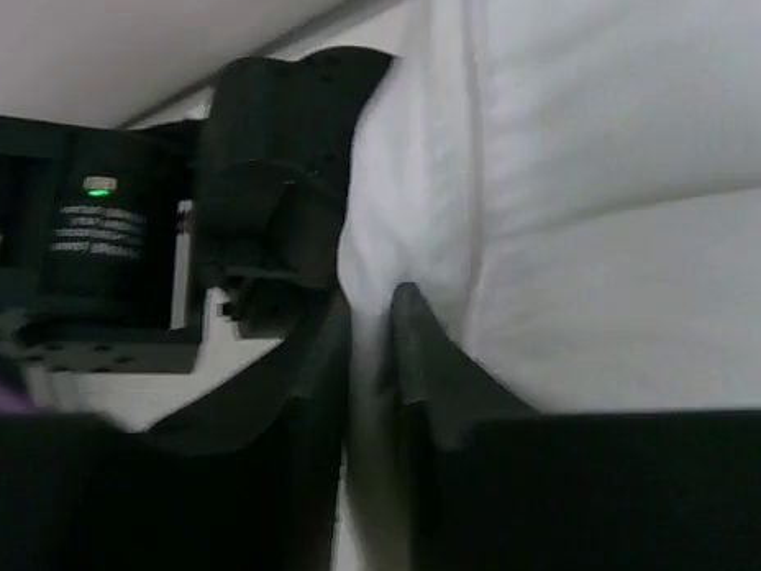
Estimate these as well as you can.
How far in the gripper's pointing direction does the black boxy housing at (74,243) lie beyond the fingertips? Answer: around 1.5in
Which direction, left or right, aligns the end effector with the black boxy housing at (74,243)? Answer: left
